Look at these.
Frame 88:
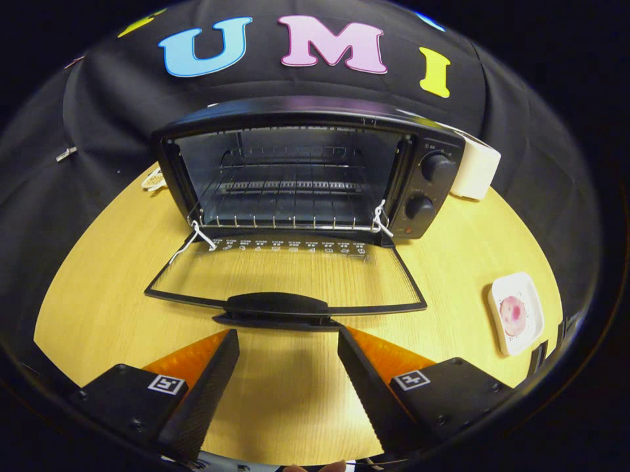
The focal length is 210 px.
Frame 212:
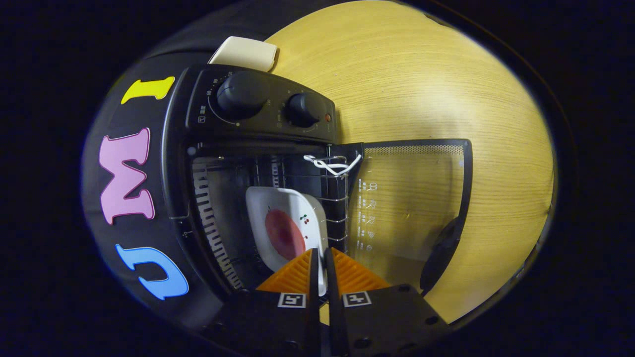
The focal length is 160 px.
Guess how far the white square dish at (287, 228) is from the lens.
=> 18.8 cm.
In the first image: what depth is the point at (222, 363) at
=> Approximately 9.4 cm.
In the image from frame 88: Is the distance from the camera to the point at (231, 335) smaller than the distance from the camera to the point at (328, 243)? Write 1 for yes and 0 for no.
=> 1
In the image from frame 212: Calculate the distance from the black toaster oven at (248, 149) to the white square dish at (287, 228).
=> Roughly 12.0 cm in a straight line.
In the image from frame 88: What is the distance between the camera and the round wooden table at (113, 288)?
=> It's 22.7 cm away.
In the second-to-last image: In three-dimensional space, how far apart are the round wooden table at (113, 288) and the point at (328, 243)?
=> roughly 37.4 cm
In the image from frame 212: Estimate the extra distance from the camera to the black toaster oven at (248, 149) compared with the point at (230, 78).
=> I'd say 4.0 cm.
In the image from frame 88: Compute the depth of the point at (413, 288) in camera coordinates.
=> Close to 26.5 cm.
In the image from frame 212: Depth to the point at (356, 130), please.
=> It's 16.8 cm away.
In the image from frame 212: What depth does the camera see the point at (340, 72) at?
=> 16.0 cm.
